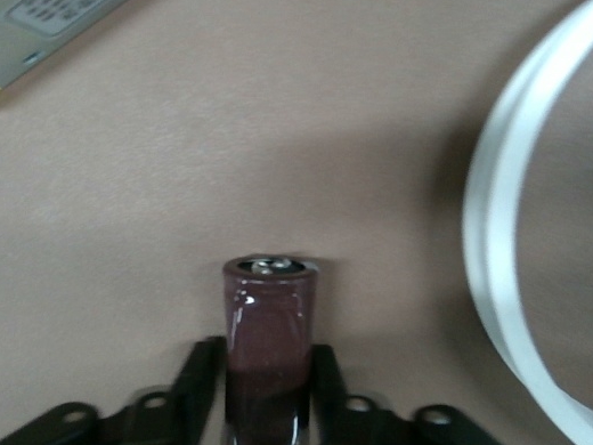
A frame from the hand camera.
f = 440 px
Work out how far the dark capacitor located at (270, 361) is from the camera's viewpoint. Roughly 130 mm.
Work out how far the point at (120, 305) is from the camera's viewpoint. Roughly 162 mm.
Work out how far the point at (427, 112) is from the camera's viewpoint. Roughly 141 mm.
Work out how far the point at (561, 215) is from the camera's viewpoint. Roughly 141 mm.
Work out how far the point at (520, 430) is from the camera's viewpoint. Roughly 153 mm.
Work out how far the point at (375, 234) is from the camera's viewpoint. Roughly 148 mm.
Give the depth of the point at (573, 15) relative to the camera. Roughly 128 mm.
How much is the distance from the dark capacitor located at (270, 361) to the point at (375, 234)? Roughly 53 mm.
